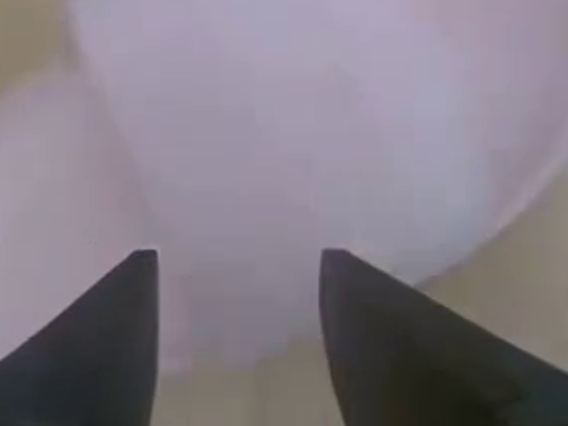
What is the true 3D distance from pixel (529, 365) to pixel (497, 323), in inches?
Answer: 4.7 inches
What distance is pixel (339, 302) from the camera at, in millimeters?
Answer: 98 millimeters
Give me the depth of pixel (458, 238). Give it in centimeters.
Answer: 16.9 centimeters
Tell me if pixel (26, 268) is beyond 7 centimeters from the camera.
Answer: yes
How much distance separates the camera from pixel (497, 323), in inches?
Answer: 7.3 inches
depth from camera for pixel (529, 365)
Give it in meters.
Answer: 0.073 meters
